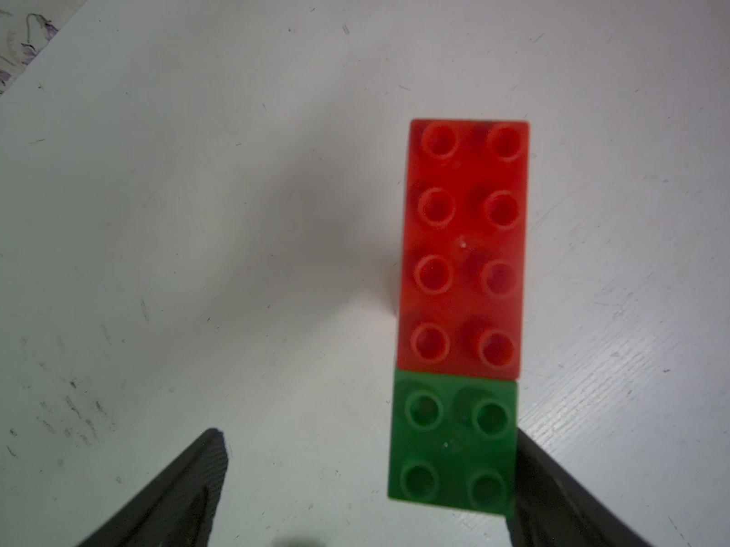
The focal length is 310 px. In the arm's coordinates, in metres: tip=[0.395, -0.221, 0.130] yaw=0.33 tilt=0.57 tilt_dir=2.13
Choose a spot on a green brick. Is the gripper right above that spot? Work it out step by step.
Green brick: pixel (454, 415)
Spot straight below the gripper: (388, 363)
Offset right in the picture ~ 0.025 m
Offset up in the picture ~ 0.016 m (as if seen from straight overhead; perspective puts the point's pixel below the landing spot)
Picture right, in the arm's axes = (cos(yaw), sin(yaw)) = (cos(0.33), sin(0.33)) = (0.946, 0.324)
Picture up, in the arm's axes = (-sin(yaw), cos(yaw)) = (-0.324, 0.946)
Move = offset right * picture right + offset up * picture up = 0.025 * (0.946, 0.324) + 0.016 * (-0.324, 0.946) = (0.018, 0.023) m
Goal = tip + move = (0.395, -0.221) + (0.018, 0.023) = (0.413, -0.198) m
Distance to move = sqrt(0.018**2 + 0.023**2) = 0.029 m
Lined up (within 0.02 m)? 0.029 >= 0.02, so no
